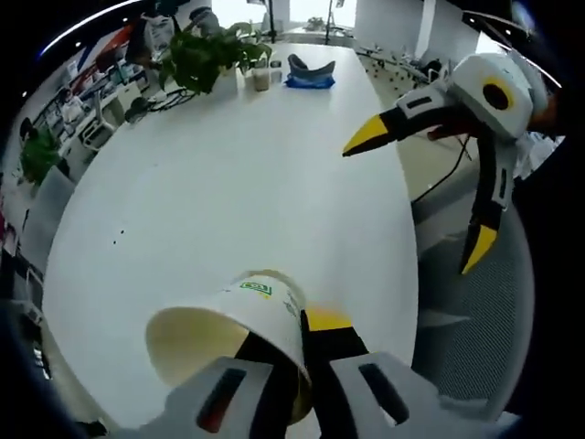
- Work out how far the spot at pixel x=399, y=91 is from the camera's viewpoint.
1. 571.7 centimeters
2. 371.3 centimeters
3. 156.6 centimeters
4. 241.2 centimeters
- 4
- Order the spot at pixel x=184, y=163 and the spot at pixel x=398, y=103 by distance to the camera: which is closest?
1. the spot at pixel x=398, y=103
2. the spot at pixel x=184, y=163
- 1
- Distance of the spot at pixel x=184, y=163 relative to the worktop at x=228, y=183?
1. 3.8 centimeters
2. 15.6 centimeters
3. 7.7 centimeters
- 2
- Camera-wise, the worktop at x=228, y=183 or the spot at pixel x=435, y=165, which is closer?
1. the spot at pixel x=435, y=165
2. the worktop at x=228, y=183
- 2
